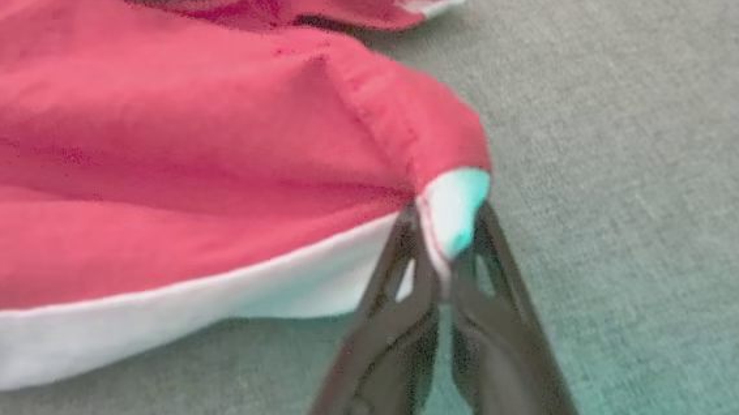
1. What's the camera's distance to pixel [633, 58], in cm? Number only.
16.8
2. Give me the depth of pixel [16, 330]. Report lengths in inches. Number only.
4.5
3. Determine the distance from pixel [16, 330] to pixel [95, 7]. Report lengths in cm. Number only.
6.9
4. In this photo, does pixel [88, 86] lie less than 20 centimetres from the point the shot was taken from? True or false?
True
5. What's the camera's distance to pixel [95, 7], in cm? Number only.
14.2
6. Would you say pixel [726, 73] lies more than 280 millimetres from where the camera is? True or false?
False
